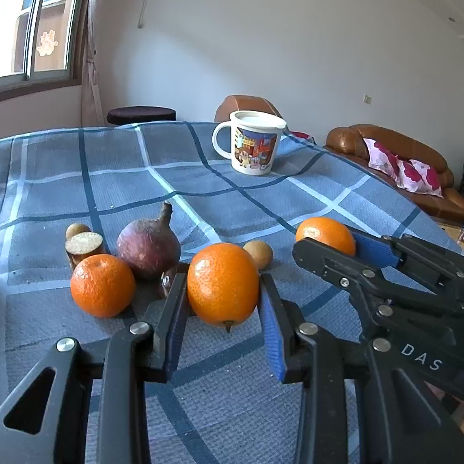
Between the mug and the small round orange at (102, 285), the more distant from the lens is the mug.
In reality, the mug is 11.5 cm wide.
